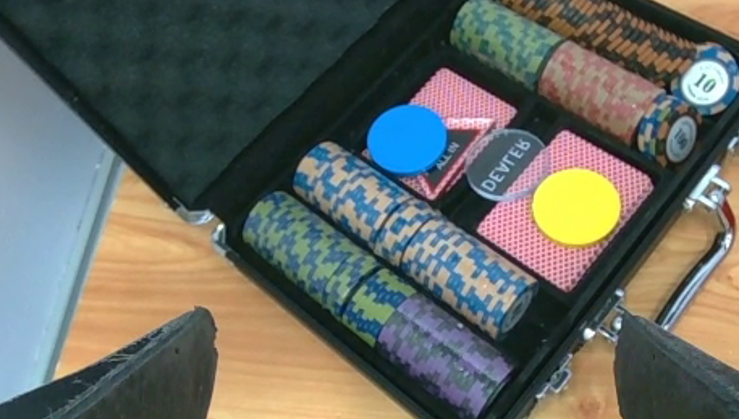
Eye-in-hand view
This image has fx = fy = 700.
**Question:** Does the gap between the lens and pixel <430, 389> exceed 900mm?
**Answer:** No.

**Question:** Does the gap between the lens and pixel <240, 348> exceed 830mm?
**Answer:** No.

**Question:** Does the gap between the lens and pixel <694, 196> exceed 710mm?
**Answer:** No.

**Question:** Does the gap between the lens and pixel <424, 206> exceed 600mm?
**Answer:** No.

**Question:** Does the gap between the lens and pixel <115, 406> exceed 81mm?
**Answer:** Yes.

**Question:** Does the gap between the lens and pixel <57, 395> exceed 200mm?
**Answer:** No.

